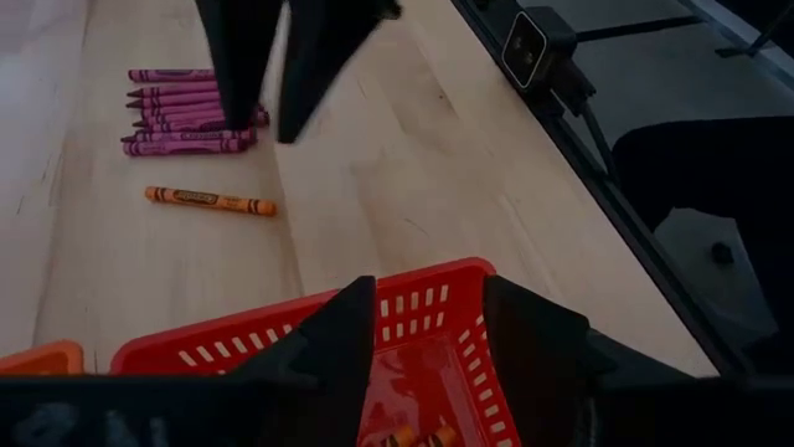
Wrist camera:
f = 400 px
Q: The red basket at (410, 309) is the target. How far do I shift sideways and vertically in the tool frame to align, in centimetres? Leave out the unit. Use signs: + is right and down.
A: [-0.5, 4.7]
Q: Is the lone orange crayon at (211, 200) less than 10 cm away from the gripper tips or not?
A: No.
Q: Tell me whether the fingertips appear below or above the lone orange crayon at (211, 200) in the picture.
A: Below.
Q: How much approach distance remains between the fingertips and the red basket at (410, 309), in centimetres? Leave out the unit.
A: 6.9
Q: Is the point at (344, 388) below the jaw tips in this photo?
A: Yes.
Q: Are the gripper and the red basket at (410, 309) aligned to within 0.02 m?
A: No.
